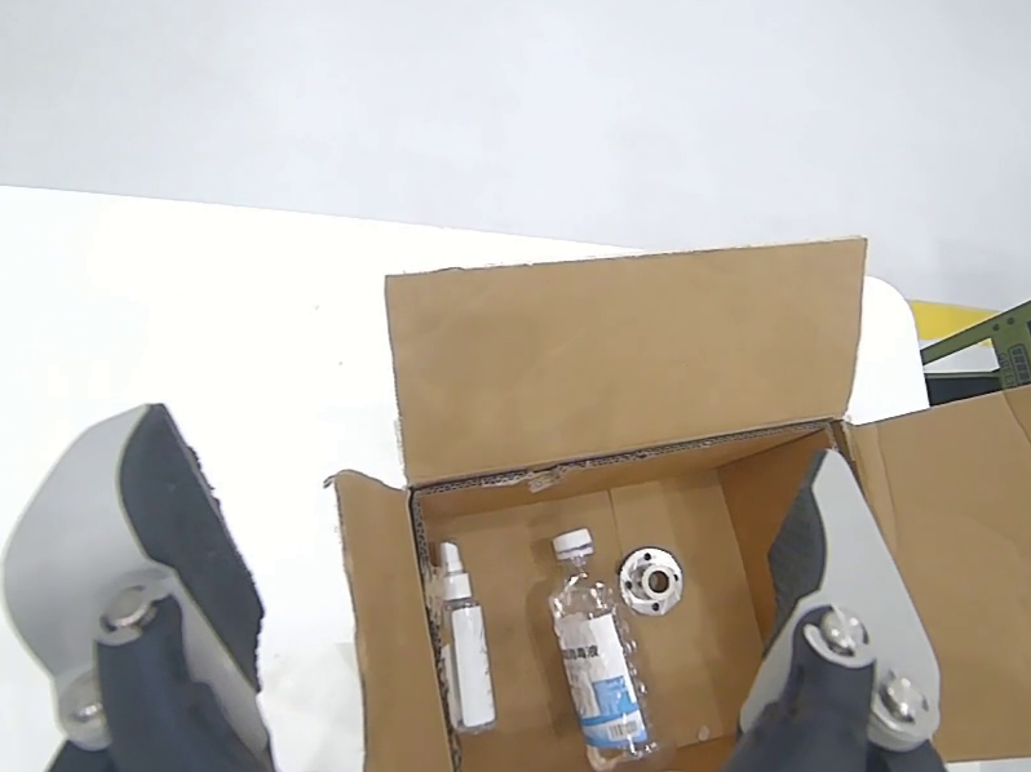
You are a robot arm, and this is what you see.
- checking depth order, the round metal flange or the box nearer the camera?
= box
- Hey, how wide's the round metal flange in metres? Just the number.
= 0.056
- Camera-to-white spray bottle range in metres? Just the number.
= 0.459
